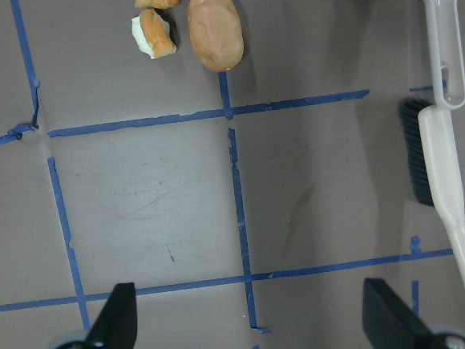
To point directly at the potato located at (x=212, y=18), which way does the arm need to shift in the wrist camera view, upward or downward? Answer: up
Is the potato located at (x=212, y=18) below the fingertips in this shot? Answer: no
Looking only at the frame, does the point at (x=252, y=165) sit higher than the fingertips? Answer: yes
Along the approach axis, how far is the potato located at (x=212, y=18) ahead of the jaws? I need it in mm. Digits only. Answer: 263
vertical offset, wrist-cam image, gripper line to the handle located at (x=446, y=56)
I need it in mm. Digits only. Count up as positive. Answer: 139
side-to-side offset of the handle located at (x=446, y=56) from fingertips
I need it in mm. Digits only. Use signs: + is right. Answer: 232
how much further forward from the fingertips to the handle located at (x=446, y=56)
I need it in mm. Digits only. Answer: 259
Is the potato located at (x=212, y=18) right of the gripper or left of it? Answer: left
